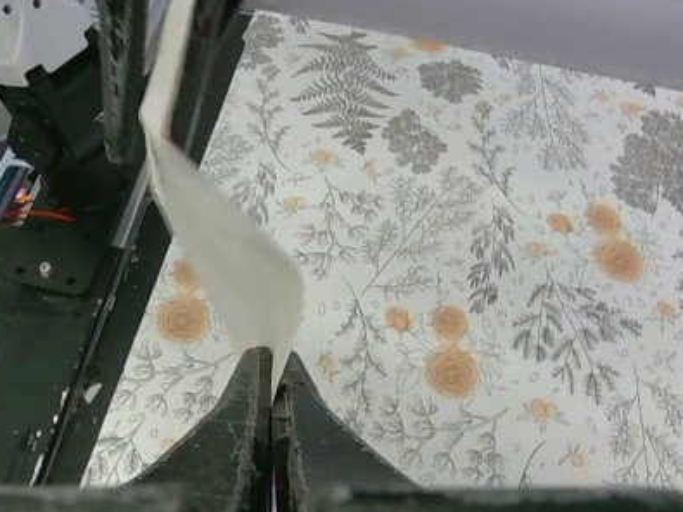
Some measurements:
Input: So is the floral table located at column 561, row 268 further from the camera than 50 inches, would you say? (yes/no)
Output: No.
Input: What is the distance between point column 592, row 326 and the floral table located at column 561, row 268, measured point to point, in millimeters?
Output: The segment joining point column 592, row 326 and the floral table located at column 561, row 268 has a length of 53 millimeters.
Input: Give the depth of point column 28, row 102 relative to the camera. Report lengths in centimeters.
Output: From the viewpoint of this photo, point column 28, row 102 is 42.0 centimeters away.
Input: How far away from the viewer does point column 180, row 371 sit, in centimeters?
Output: From the viewpoint of this photo, point column 180, row 371 is 47.6 centimeters away.
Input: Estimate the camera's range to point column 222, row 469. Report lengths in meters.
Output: The depth of point column 222, row 469 is 0.082 meters.
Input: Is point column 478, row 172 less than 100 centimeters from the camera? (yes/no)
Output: Yes.
